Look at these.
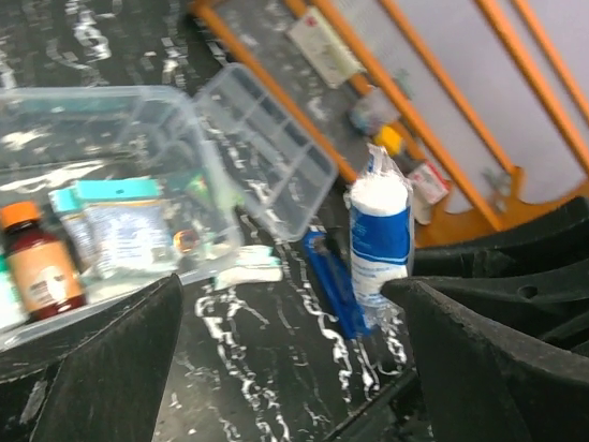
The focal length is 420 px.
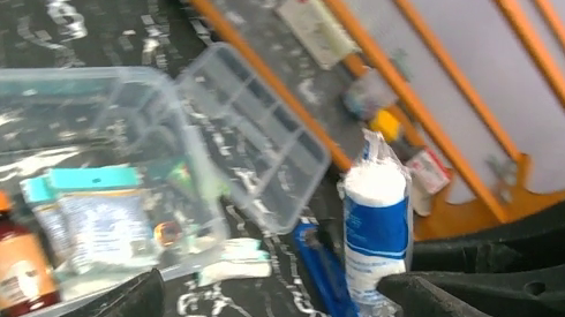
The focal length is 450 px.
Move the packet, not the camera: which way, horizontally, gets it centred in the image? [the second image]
right

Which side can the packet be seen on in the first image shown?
left

